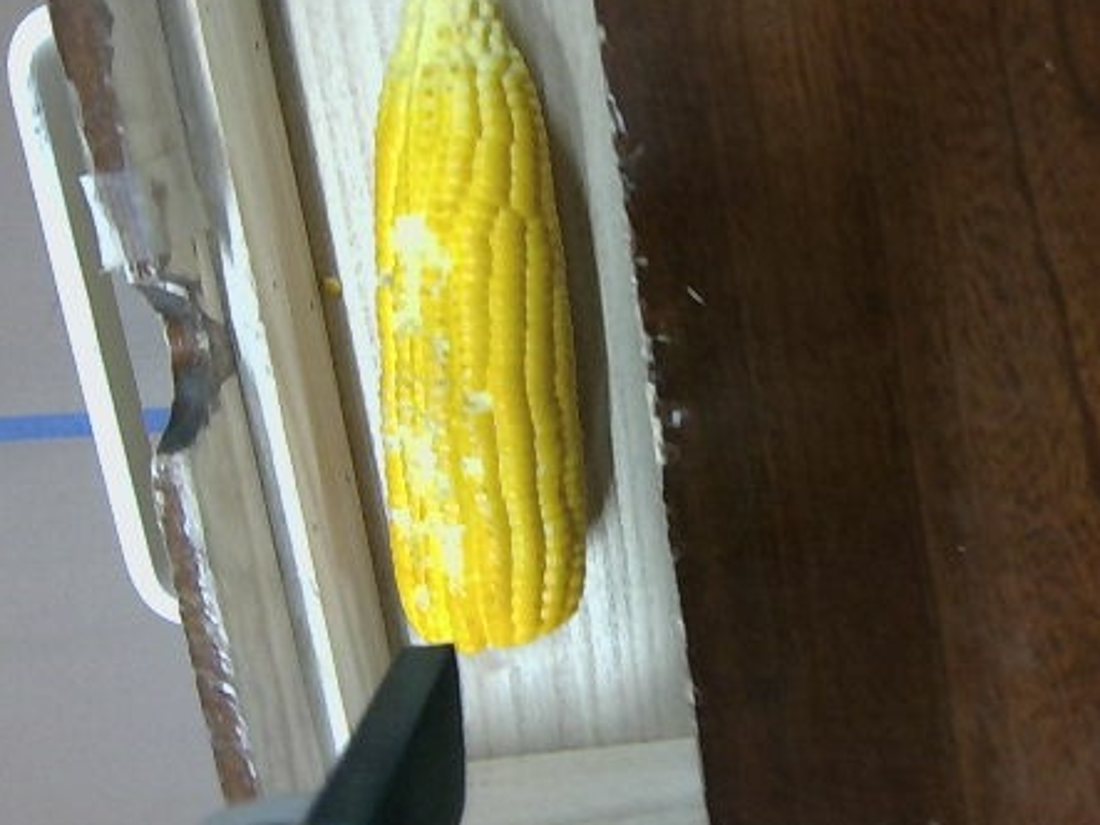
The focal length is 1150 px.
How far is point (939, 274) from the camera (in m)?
0.23
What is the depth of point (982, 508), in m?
0.25
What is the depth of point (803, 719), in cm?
25.4
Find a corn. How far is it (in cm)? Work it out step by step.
Position in the image: (473, 301)
Opposite edges: (378, 297), (564, 284)
Size in pixels = √((564 - 378)² + (297 - 284)²) = 186 px
True size ≈ 4.5 cm
Depth = focal length × true size / size in pixels = 1150 × 4.5 / 186 = 27.8 cm
